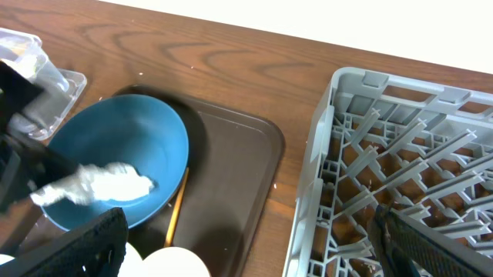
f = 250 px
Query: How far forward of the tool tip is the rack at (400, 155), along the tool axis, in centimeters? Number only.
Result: 24.8
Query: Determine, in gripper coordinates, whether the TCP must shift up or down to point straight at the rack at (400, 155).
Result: down
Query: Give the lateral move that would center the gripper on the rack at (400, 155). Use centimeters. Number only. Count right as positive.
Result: +22.5
